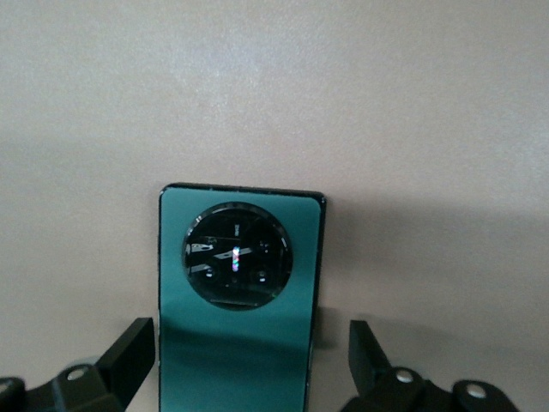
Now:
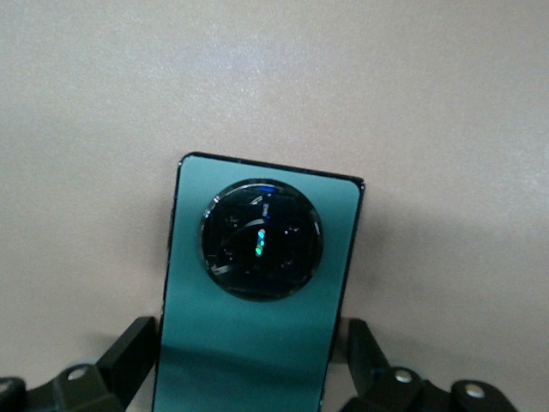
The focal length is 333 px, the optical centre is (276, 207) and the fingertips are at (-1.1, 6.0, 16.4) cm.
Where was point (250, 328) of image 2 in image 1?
[235, 331]
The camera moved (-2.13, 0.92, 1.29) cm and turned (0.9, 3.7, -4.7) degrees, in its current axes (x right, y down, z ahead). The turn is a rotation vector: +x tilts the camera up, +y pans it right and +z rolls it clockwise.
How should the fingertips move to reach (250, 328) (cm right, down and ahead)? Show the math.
In image 1: (235, 331)
Lens distortion: small
Corrected for the turn = (235, 331) rotated by (-0.9, -3.7, 4.7) degrees = (202, 334)
Parallax in x = 202 - 250 = -48 px
Pixels from centre = 202 - 276 = -74 px
Depth = (focal length * move right - pixels from centre * move ahead) / parallax = (333 * (-2.13) - (-74) * 1.29) / (-48) = (-709.29 - (-95.46)) / (-48) = -613.83 / (-48) = 12.8 cm
Right of the camera = (x - centre x) * depth / focal length = (250 - 276) * 12.8 / 333 = -1.0 cm
Down from the camera = (y - centre y) * depth / focal length = (328 - 207) * 12.8 / 333 = 4.7 cm
From the fingertips = (right, down, depth) - fingertips = (-1.0, 4.7, 12.8) - (-1.1, 6.0, 16.4) = (0.1, -1.3, -3.6) cm
Between the fingers? maybe
